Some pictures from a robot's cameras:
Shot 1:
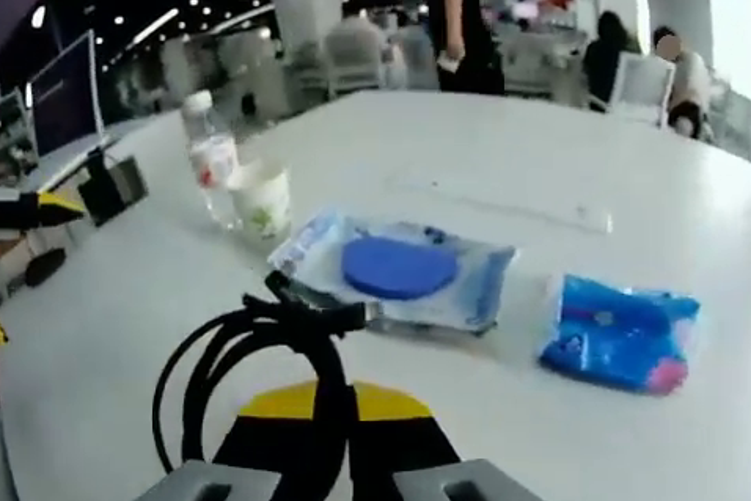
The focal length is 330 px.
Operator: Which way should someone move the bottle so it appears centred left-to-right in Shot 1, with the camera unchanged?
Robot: right
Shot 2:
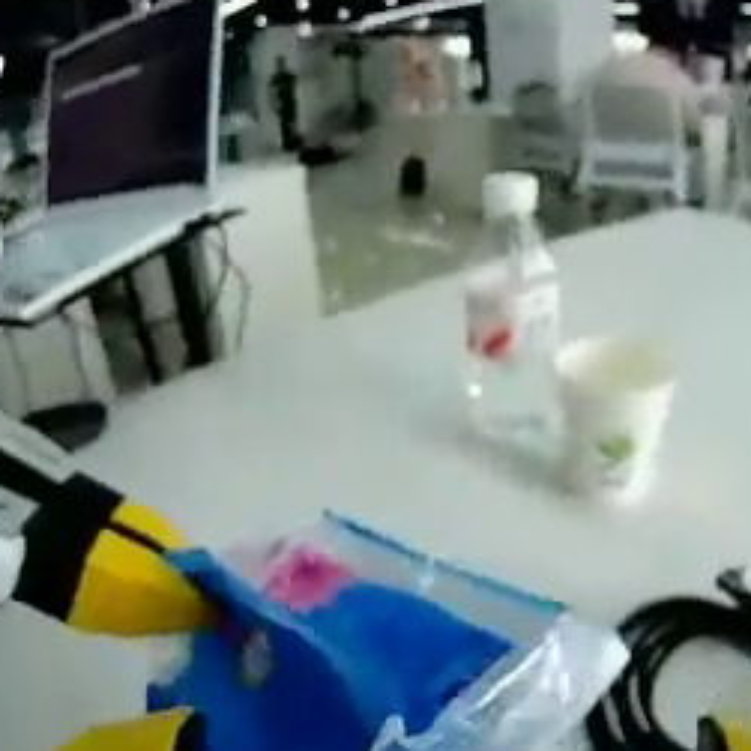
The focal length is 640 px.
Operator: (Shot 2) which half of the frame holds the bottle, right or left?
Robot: right
